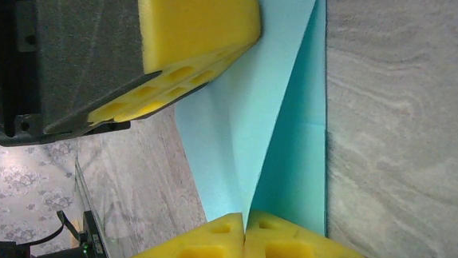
fingertip distance (the paper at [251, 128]) = 3.0 cm
